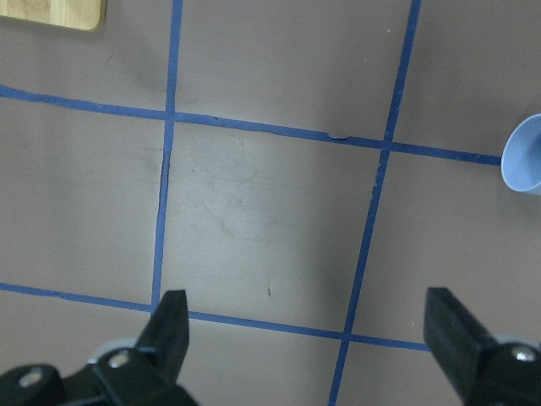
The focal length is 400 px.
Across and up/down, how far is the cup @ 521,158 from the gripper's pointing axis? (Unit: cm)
Shift 24.2 cm right and 2.9 cm up.
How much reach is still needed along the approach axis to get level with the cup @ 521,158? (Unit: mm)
279 mm in the pointing direction.
